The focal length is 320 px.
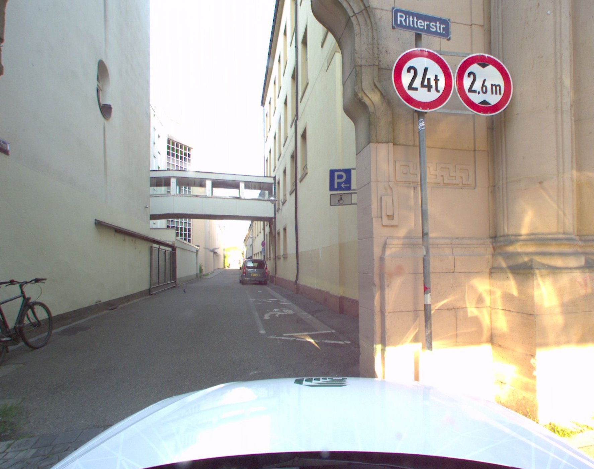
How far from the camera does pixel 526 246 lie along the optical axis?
2.92 metres

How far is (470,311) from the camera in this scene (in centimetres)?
314

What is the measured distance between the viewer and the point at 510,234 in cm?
307

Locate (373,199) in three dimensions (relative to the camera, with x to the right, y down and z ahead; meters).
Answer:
(0.76, -0.33, 3.17)

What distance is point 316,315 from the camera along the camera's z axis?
25.9 ft

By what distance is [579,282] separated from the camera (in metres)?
2.81

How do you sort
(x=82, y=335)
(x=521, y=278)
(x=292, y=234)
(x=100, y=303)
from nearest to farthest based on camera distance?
(x=521, y=278), (x=82, y=335), (x=100, y=303), (x=292, y=234)

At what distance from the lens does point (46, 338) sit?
17.8ft

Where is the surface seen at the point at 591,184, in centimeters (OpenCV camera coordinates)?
(297, -50, 312)

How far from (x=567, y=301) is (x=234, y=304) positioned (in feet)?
29.1

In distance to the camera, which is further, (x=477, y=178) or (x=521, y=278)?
(x=477, y=178)

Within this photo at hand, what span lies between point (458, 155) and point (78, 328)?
7519 millimetres

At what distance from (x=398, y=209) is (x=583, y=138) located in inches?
80.4

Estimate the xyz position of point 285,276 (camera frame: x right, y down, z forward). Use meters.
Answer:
(-0.58, 2.33, 17.84)

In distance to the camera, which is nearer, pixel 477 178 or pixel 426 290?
pixel 426 290

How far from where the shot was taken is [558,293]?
9.09 feet

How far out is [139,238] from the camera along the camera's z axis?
39.5ft

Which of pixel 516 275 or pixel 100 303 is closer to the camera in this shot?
pixel 516 275

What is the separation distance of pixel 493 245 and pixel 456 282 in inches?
21.6

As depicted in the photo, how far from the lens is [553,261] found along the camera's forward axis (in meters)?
2.81

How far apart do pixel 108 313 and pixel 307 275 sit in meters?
6.39

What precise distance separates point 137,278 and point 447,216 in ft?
37.2

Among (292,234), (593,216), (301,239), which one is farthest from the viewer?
(292,234)
